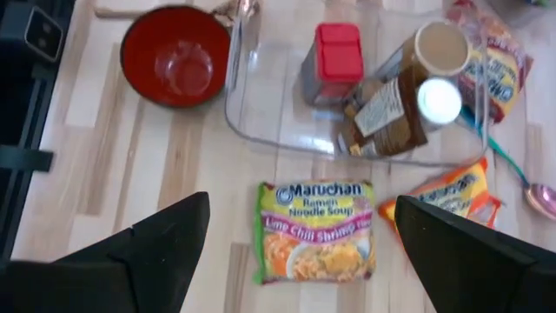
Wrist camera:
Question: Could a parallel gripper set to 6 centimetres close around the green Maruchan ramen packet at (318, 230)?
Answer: Nope

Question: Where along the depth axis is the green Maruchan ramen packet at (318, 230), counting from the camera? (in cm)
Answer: The green Maruchan ramen packet at (318, 230) sits about 30.5 centimetres away.

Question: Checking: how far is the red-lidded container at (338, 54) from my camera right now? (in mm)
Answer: 290 millimetres, roughly.

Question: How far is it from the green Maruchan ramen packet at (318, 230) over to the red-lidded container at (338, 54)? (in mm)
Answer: Somewhere around 187 millimetres.

